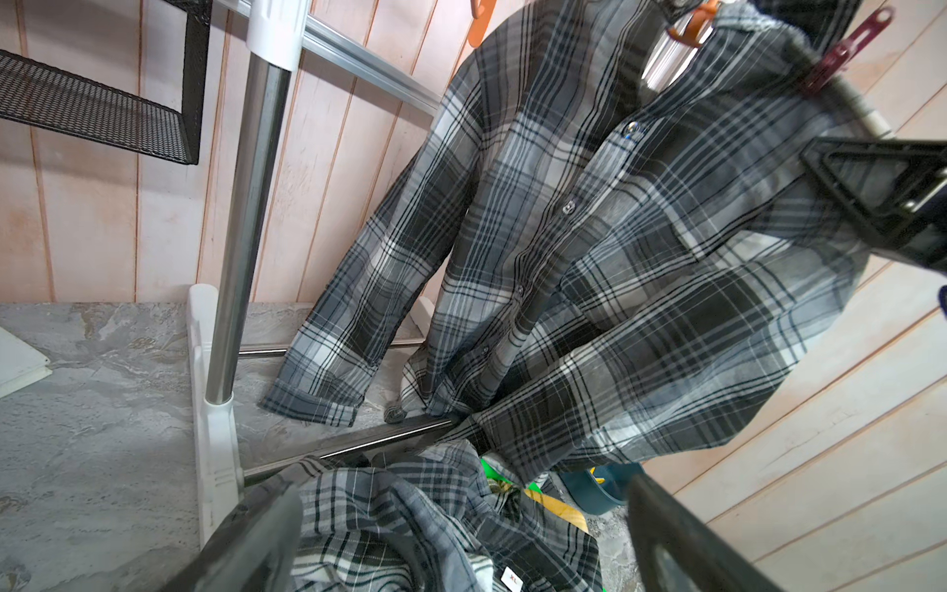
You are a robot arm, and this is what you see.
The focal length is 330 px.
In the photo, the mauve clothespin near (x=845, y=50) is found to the right of the gripper.
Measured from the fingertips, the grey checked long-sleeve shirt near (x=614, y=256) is 12 inches away.
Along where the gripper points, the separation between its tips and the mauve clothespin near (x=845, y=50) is 8 inches.
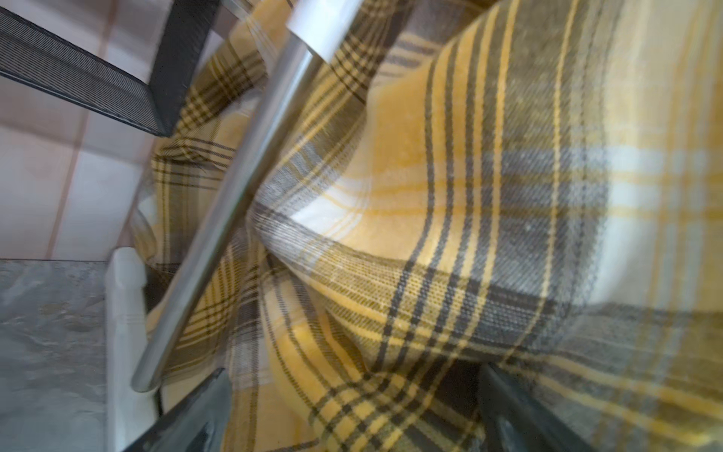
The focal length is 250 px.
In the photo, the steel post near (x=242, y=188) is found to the left of the gripper.
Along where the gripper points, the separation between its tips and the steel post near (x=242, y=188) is 4 inches.
